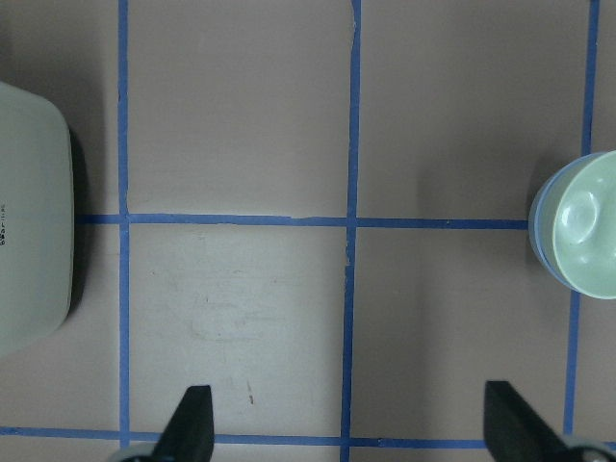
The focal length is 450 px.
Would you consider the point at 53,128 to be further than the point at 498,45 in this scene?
No

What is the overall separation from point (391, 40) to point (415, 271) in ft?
0.790

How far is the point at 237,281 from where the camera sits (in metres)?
0.476

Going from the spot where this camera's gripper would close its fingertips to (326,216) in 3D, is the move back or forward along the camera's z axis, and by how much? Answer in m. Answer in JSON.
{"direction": "forward", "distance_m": 0.310}

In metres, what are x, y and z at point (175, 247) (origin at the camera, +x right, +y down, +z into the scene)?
(-0.143, 0.016, 0.475)

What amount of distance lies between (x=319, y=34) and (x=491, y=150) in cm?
21.5

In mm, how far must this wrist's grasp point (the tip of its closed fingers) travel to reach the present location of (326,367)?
332

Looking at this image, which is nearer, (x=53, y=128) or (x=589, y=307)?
(x=53, y=128)

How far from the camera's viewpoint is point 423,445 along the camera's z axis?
1.590 ft

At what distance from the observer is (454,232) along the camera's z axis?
470mm

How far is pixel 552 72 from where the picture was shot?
18.06 inches

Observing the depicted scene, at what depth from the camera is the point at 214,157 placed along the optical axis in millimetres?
469

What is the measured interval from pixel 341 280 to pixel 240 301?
11.0 centimetres

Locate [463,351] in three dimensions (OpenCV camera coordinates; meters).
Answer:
(0.164, 0.127, 0.478)

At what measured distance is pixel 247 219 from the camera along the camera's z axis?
18.56 inches

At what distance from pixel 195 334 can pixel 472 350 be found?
297 millimetres

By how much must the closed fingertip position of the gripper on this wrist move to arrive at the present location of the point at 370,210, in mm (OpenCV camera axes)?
(50, -81, 309)

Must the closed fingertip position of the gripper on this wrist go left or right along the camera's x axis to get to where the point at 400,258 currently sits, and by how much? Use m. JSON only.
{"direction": "right", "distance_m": 0.083}

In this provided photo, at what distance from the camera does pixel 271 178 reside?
18.47 inches

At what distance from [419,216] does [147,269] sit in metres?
0.294

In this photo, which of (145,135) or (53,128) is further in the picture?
(145,135)

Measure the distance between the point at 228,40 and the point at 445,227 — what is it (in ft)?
0.976

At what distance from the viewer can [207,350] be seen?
1.577 feet

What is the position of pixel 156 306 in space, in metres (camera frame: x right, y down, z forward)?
(-0.165, 0.079, 0.479)

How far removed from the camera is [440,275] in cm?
47.3
